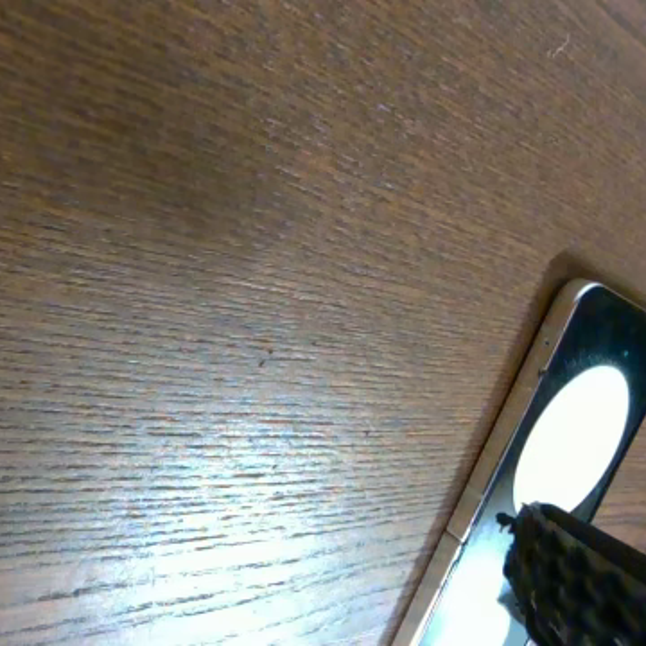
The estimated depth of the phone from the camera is 17.0 cm.
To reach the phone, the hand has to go right.
